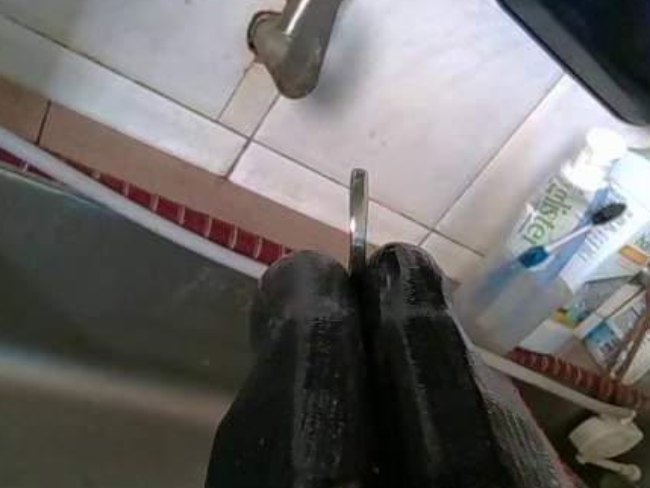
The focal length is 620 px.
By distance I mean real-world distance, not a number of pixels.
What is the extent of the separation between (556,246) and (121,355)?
31.3 cm

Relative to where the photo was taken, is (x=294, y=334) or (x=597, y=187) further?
(x=597, y=187)

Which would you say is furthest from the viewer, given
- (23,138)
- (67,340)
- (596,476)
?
(596,476)

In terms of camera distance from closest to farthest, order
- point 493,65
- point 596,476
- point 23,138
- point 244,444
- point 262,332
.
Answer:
point 244,444 → point 262,332 → point 23,138 → point 493,65 → point 596,476

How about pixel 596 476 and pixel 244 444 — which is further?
pixel 596 476

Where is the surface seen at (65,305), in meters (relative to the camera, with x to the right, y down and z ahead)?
(-0.160, 0.038, 0.370)

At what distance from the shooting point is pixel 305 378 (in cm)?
6.6

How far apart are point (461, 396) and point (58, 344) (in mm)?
377

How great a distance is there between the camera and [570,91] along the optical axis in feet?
1.608

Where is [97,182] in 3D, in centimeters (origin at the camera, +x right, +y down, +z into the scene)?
(-13.0, -3.5, 34.4)

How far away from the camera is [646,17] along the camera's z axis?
0.412m

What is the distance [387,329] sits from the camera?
0.251 ft

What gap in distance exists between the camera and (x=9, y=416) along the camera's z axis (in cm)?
37.2

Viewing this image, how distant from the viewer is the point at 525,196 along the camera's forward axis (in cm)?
54.0

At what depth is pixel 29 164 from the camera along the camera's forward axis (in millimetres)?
321

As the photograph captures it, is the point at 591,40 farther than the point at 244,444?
Yes

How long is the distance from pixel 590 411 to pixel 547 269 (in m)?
0.258

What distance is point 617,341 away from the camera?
63.9cm

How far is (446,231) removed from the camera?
0.537 m

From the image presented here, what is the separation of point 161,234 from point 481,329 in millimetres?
251

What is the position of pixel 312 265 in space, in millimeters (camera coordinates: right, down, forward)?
(-2, 4, 96)

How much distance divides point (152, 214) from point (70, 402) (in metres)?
0.147

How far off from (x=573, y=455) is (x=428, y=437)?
662mm
